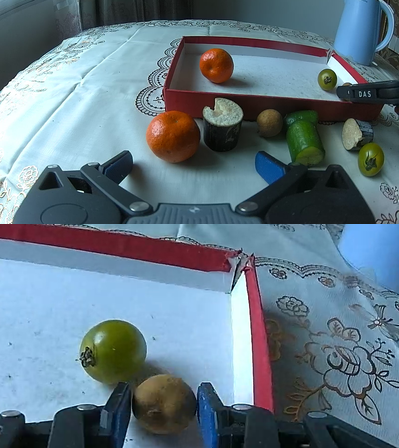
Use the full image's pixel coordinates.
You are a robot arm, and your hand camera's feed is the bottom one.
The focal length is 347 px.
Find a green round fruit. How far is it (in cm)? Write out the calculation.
Location: (114, 351)
Endpoints: (79, 344), (145, 360)
Apparent size = √((145 − 79)² + (360 − 344)²) = 68 px
True size ≈ 3.5 cm
Depth = focal length × true size ÷ apparent size = 347 × 3.5 ÷ 68 = 17.9 cm
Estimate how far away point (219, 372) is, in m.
0.20
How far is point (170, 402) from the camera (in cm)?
13.0
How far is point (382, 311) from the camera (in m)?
0.29
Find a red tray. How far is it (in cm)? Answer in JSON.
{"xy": [75, 239], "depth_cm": 26.0}
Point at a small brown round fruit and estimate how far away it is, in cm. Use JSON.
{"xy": [165, 404], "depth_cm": 13.0}
